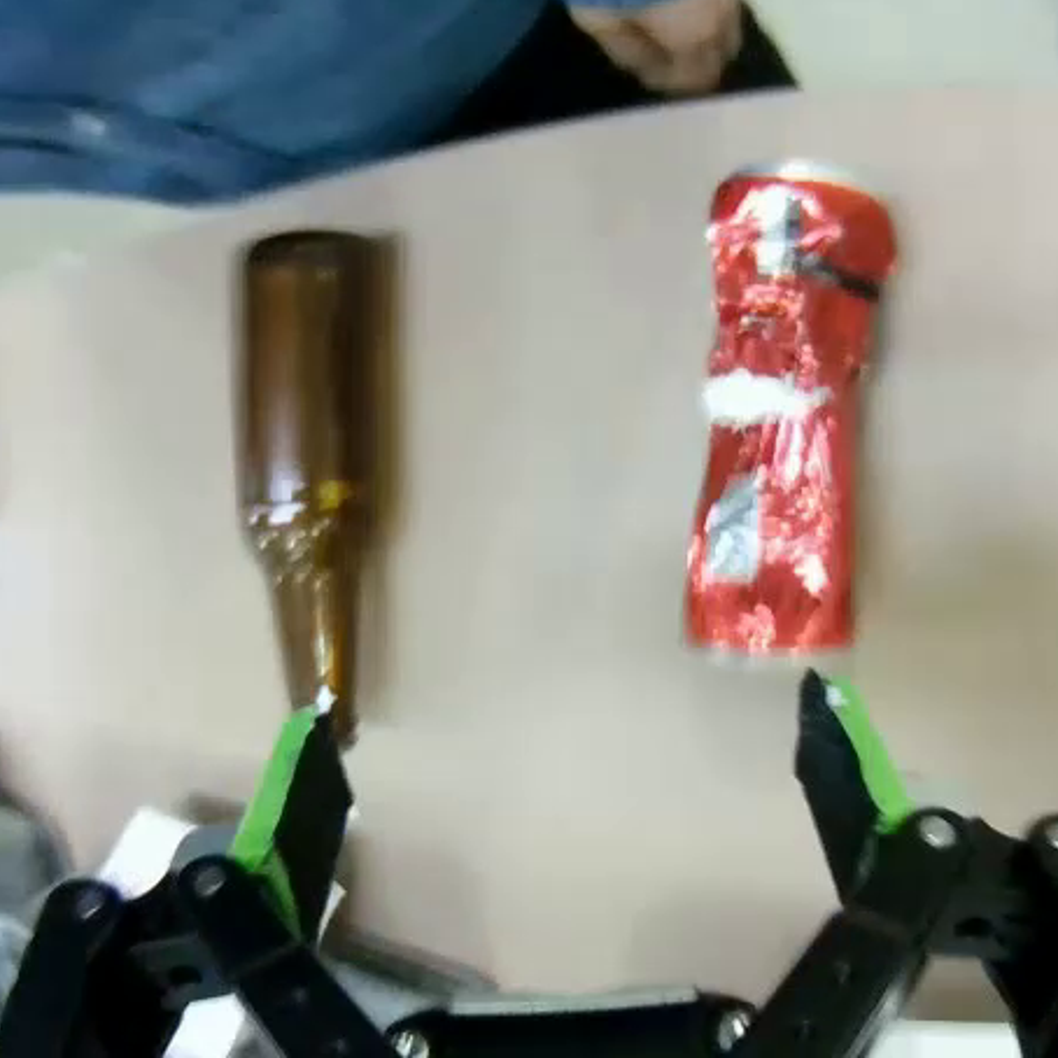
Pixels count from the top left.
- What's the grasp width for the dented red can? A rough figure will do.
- Maybe 4cm.
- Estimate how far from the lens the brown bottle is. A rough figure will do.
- 29cm.
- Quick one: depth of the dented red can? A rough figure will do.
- The dented red can sits about 22cm away.
